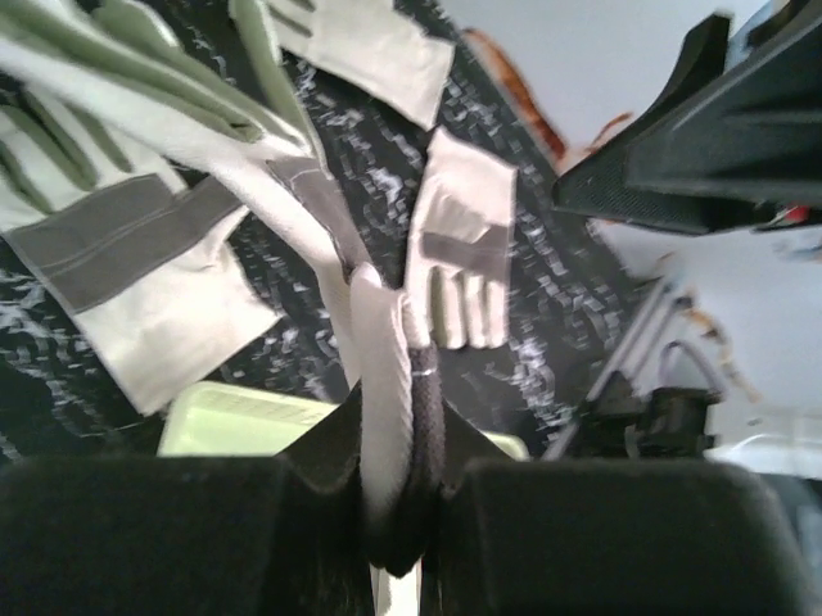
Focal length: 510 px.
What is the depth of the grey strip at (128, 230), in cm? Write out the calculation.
Real size: about 7.3 cm
Opposite edges: (109, 189), (147, 272)
Size in the image = sqrt((147 - 109)^2 + (272 - 189)^2) = 91 px
Distance = focal length * real size / size in the image = 510 * 7.3 / 91 = 40.9 cm
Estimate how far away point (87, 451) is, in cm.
35.7
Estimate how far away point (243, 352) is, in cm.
42.9
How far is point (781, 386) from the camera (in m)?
0.75
